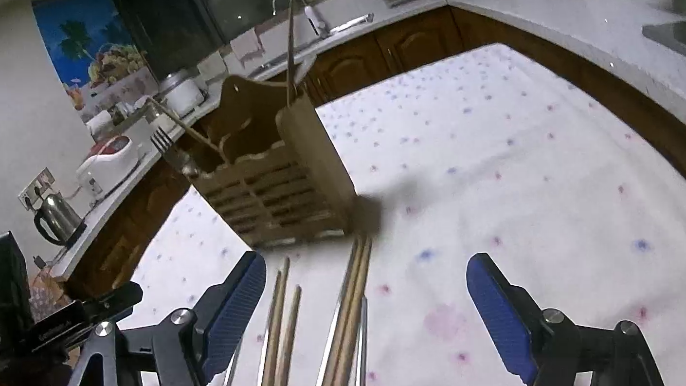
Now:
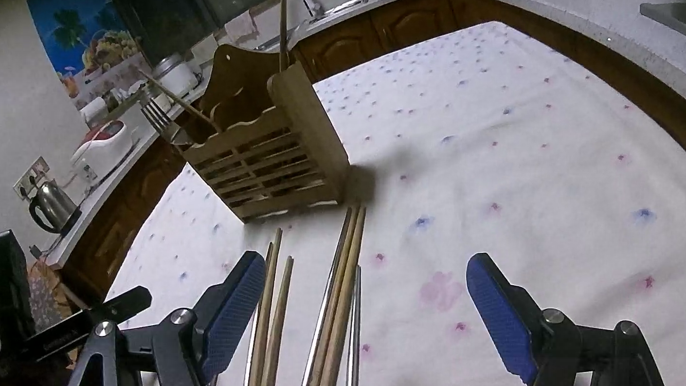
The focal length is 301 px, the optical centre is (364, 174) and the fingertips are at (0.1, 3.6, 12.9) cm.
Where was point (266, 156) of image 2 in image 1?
[274, 187]
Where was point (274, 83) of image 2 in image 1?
[282, 119]
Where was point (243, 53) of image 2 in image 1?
[251, 85]
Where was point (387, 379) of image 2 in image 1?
out of view
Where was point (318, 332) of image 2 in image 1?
[326, 359]
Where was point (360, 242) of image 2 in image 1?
[366, 273]
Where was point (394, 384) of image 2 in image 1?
out of view
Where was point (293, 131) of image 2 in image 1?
[301, 165]
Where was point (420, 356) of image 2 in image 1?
[425, 382]
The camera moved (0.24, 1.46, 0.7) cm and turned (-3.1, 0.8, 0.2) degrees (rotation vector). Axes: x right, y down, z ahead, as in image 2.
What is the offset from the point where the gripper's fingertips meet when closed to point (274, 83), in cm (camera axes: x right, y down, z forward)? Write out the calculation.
Same point in image 1: (282, 119)
Lens distortion: too large to triangulate
Estimated depth ≈ 22.6 cm
Right of the camera ≈ -7.2 cm
Down from the camera ≈ -7.2 cm
From the fingertips = (right, down, depth) − fingertips = (-7.2, -7.2, 22.6) − (0.1, 3.6, 12.9) = (-7.3, -10.8, 9.7) cm
Is that point where the fingertips would close? no
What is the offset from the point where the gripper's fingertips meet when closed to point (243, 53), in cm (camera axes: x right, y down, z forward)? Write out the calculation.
Same point in image 1: (251, 85)
Lens distortion: too large to triangulate
Estimated depth ≈ 26.8 cm
Right of the camera ≈ -12.2 cm
Down from the camera ≈ -12.1 cm
From the fingertips = (right, down, depth) − fingertips = (-12.2, -12.1, 26.8) − (0.1, 3.6, 12.9) = (-12.3, -15.7, 13.9) cm
Is that point where the fingertips would close? no
